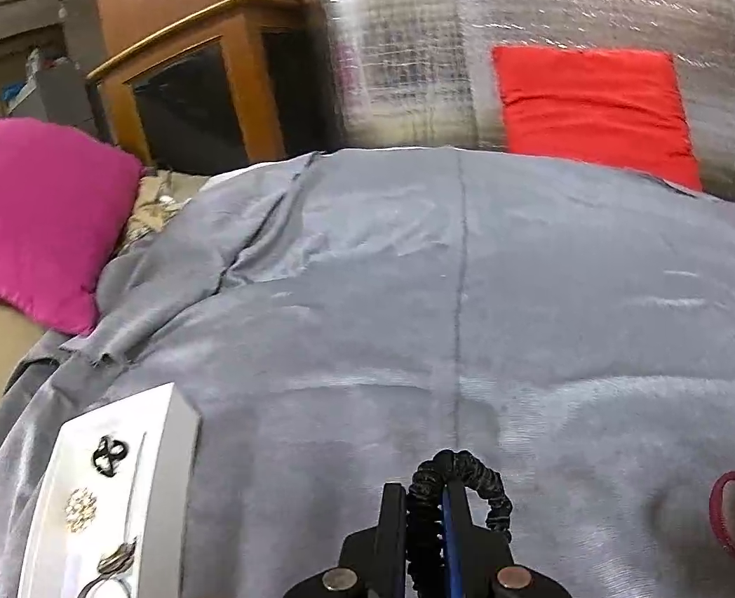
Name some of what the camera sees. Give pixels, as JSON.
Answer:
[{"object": "black bracelet", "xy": [491, 490]}]

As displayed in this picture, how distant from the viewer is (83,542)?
235 millimetres

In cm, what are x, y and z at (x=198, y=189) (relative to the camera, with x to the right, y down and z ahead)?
(-30.8, -20.8, 73.2)

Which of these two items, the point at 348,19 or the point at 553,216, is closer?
the point at 553,216

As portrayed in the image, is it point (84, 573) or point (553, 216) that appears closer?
point (84, 573)

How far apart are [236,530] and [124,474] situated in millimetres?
114

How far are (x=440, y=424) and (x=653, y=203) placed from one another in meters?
0.519

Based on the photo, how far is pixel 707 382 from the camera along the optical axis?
24.4cm

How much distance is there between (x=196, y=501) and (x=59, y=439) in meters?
0.153

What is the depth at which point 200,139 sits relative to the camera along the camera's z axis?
0.884 m

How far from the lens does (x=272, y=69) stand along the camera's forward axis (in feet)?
2.689

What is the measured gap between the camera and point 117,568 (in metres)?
0.208

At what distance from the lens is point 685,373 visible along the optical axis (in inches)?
10.17

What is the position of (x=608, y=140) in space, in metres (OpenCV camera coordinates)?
(0.429, -0.318, 0.679)

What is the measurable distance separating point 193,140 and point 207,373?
72.2 cm

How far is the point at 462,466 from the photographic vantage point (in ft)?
0.411

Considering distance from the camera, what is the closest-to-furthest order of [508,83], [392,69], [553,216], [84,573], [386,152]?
[84,573]
[553,216]
[386,152]
[508,83]
[392,69]

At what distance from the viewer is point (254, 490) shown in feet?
0.833
